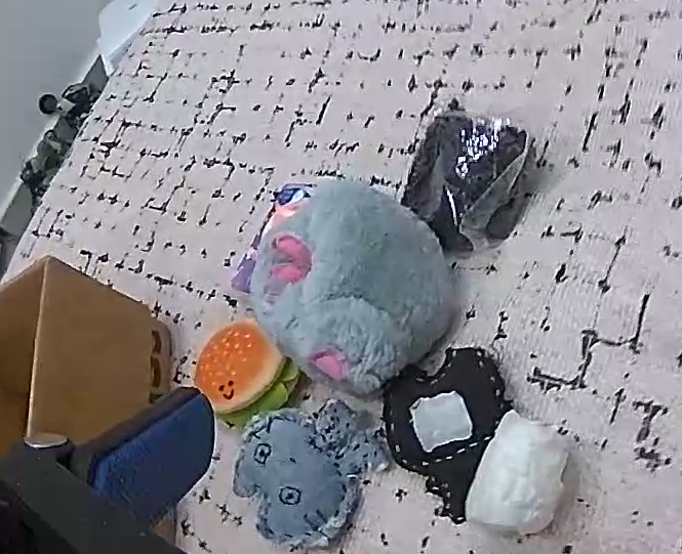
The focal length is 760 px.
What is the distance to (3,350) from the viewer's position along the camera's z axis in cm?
46.0

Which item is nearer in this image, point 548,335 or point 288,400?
point 548,335

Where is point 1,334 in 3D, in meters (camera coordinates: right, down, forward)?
(-0.214, 0.039, 0.447)

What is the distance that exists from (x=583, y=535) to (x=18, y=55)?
146.4 cm

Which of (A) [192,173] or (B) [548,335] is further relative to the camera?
(A) [192,173]

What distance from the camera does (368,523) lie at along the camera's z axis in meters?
0.319

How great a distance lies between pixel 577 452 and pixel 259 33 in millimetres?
376

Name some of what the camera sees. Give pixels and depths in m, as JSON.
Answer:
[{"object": "white wad", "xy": [522, 474], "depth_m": 0.245}]

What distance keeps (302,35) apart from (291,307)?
0.252m

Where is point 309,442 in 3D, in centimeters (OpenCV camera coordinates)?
(-1.5, 7.2, 33.1)

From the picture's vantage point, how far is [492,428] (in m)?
0.287

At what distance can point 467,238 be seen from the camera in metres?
0.334

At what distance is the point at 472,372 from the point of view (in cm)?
30.1

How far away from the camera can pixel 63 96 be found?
58.93 inches

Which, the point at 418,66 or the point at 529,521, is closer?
the point at 529,521

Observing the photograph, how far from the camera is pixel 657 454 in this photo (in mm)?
258

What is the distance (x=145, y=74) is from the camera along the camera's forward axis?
0.590m

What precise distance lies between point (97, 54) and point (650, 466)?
151.8 cm
